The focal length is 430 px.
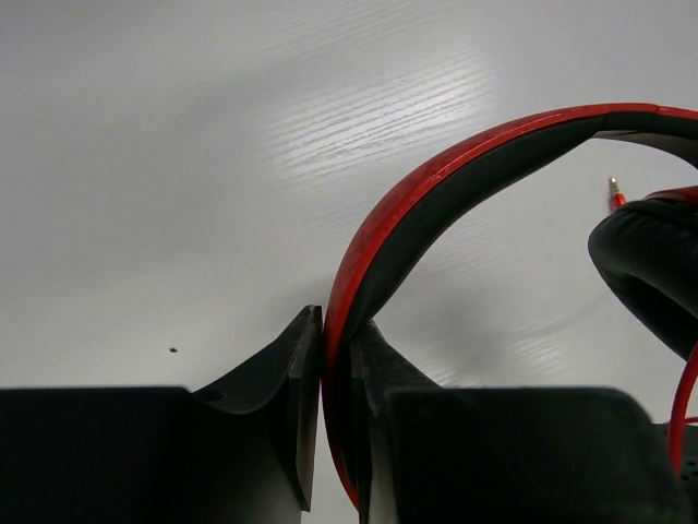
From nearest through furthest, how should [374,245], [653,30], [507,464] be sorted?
1. [507,464]
2. [374,245]
3. [653,30]

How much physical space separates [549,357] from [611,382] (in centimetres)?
6.0

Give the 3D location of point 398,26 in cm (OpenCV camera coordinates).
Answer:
(3.3, -17.3, 30.4)

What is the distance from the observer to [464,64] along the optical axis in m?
0.313

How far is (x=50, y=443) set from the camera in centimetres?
3.1

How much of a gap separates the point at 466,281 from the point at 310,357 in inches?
9.17

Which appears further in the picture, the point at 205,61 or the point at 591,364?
the point at 591,364

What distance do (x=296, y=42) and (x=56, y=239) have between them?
0.208 metres

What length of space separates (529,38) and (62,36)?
32.5 centimetres

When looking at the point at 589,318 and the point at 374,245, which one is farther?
the point at 589,318

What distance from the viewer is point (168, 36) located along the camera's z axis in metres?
0.282

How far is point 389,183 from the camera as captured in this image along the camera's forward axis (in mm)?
308

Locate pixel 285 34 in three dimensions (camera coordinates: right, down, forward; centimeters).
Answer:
(-4.6, -16.1, 29.3)

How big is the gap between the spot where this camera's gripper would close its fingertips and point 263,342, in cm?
16.4

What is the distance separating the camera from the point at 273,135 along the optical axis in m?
0.295

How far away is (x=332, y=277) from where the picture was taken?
305 millimetres

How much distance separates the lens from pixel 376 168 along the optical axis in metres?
0.306

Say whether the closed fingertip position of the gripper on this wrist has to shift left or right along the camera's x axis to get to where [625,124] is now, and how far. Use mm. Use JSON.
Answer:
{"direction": "right", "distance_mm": 80}

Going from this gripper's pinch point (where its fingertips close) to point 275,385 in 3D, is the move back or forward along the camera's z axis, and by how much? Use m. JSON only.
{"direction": "back", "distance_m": 0.070}

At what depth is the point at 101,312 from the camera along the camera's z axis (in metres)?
0.283

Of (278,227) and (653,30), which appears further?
(653,30)

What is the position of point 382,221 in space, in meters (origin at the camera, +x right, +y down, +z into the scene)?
(0.008, -0.012, 0.111)

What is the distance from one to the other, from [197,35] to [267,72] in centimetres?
5.1

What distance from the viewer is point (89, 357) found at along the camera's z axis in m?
0.283

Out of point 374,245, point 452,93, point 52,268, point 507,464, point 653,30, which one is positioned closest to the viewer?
point 507,464

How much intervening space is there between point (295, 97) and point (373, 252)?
0.730 ft

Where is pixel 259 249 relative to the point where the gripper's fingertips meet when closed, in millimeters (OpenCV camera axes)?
(-59, -29, 147)
